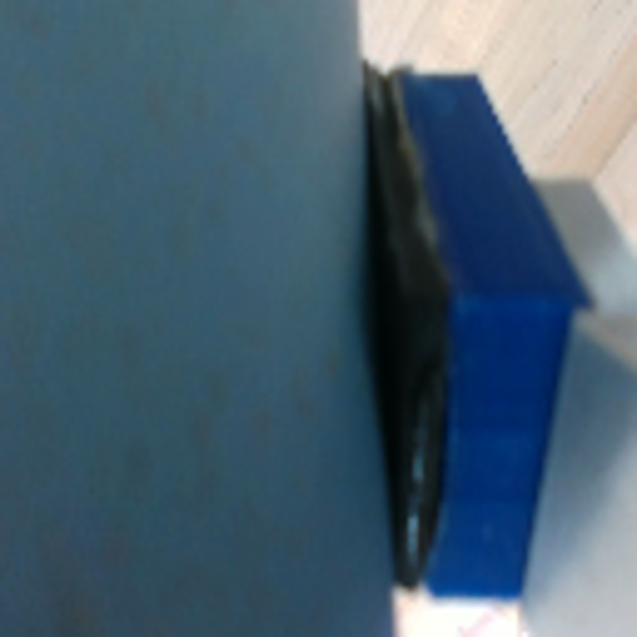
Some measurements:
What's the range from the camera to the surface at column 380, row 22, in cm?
about 36.2 cm
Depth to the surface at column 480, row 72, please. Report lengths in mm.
about 375 mm
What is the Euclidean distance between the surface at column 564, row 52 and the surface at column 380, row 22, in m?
about 0.110 m
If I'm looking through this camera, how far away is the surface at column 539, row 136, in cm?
about 39.2 cm
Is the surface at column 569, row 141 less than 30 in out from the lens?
yes
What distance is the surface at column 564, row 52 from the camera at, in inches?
about 14.4 in
